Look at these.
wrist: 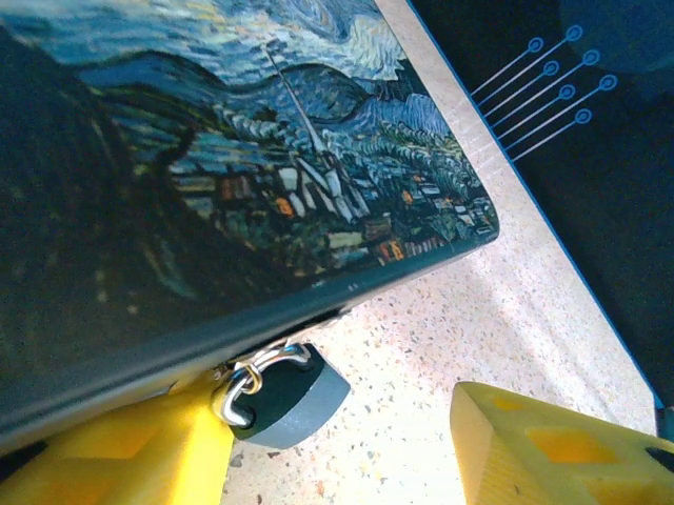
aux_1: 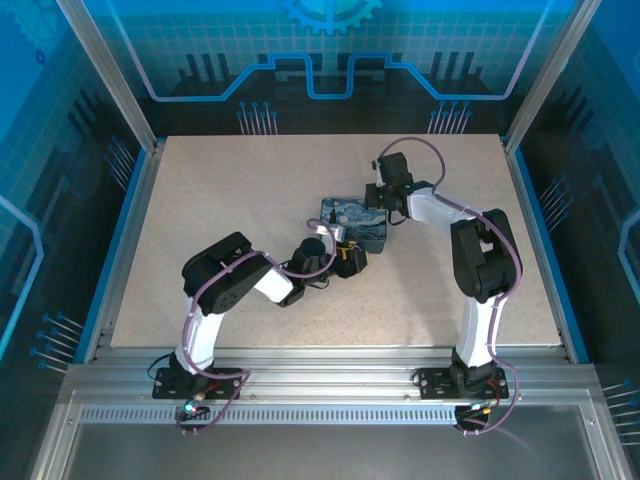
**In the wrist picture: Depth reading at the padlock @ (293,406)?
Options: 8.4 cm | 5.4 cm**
8.4 cm

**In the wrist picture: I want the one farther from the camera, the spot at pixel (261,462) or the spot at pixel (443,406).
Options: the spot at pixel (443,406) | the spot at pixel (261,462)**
the spot at pixel (443,406)

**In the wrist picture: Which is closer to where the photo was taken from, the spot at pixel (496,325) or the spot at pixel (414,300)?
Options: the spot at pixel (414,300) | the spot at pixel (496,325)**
the spot at pixel (414,300)

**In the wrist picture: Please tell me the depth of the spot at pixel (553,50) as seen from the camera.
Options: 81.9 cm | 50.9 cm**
50.9 cm

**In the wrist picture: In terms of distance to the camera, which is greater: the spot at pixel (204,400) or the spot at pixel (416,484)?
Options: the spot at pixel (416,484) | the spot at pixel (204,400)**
the spot at pixel (416,484)

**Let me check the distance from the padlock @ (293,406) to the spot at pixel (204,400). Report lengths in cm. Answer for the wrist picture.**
1.8 cm.

